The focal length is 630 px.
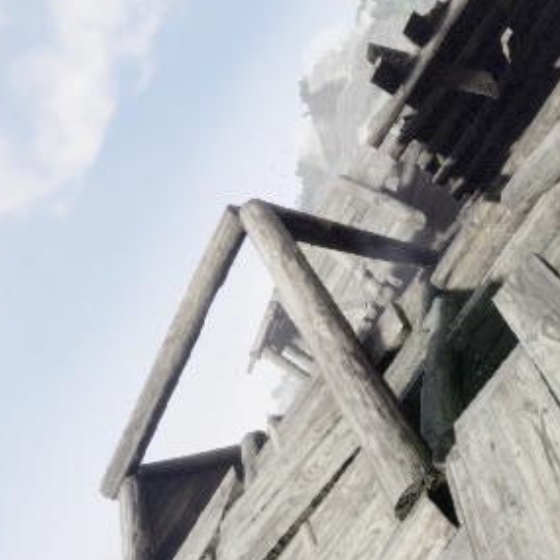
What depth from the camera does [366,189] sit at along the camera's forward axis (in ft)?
65.1

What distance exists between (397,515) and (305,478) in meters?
1.48

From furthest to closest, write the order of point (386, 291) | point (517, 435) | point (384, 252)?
point (386, 291), point (384, 252), point (517, 435)

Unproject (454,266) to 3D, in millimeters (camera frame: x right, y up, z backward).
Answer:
(2993, 280, -10593)

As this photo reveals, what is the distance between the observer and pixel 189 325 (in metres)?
9.58

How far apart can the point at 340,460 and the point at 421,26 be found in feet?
19.9

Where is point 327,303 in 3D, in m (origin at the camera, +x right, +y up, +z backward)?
(0.51, -0.19, -6.55)

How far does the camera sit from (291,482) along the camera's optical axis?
6282mm

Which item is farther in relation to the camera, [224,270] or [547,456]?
[224,270]

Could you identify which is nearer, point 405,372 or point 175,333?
point 405,372

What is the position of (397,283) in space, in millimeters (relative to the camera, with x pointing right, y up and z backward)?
(3204, -10, -16898)

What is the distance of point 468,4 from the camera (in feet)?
29.0

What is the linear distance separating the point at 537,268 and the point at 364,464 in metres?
2.30

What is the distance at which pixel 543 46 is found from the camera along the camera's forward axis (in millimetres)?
10534

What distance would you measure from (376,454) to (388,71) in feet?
18.9

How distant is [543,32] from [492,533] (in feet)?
29.7

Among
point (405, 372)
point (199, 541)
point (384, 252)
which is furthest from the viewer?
point (384, 252)

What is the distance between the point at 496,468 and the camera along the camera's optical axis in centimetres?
397

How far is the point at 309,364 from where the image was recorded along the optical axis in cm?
2586

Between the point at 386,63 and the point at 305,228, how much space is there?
2.75 metres

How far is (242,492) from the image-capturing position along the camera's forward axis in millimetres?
7293

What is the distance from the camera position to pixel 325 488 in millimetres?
5868

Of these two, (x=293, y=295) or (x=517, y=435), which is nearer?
(x=517, y=435)
